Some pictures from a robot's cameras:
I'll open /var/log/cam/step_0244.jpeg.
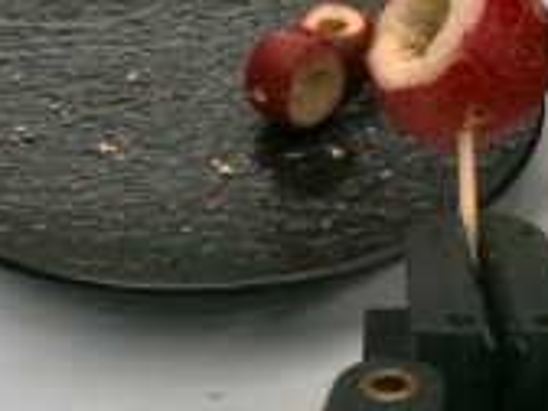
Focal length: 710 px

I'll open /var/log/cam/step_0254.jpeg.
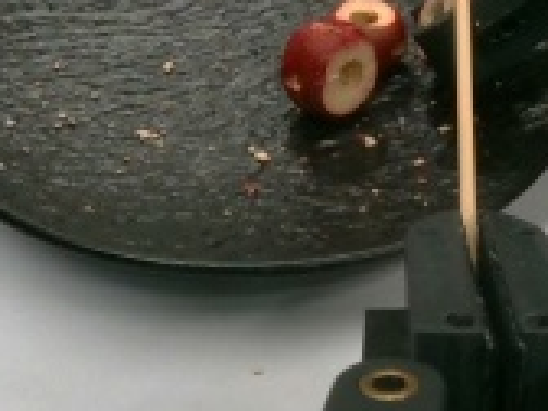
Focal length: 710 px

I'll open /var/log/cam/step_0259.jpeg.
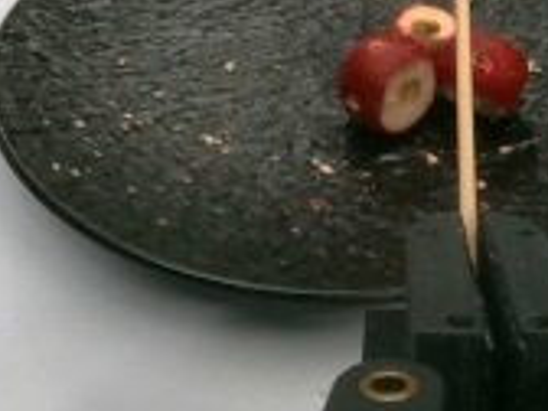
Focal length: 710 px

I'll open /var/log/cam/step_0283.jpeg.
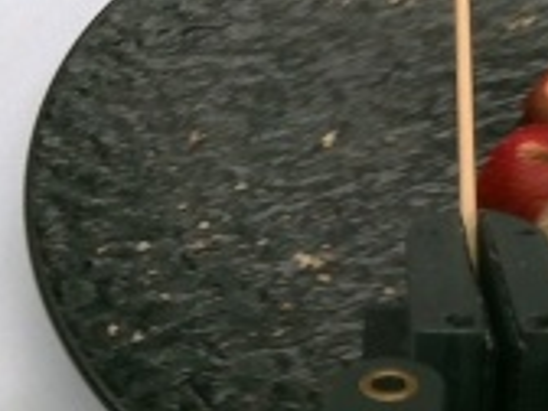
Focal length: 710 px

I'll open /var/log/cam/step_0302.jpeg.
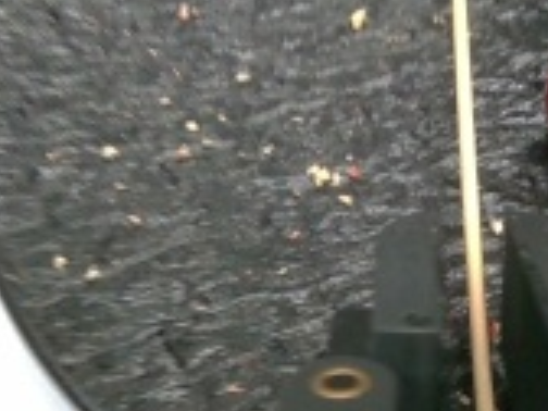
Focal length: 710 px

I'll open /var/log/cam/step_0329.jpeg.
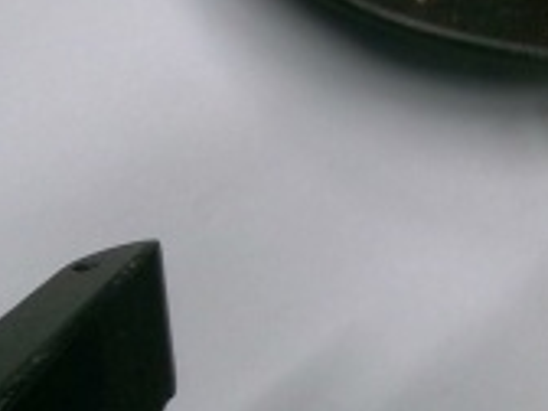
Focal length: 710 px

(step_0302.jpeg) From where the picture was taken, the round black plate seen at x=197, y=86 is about 5.5 inches away.
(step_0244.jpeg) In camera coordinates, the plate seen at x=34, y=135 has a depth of 8.9 inches.
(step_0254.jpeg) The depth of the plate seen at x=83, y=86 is 9.7 inches.
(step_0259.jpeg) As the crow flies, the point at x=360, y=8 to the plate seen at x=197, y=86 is 3.1 inches.
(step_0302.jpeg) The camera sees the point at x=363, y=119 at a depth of 5.4 inches.
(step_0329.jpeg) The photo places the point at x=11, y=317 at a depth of 3.1 inches.
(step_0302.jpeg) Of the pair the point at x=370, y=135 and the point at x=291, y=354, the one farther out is the point at x=370, y=135.
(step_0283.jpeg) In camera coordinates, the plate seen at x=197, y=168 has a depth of 7.3 inches.
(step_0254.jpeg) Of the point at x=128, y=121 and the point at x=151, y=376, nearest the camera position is the point at x=151, y=376.
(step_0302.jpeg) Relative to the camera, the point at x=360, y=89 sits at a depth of 5.6 inches.
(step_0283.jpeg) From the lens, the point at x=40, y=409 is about 6.6 inches away.
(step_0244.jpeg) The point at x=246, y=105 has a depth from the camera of 9.5 inches.
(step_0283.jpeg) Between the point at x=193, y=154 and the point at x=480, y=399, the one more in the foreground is the point at x=480, y=399.
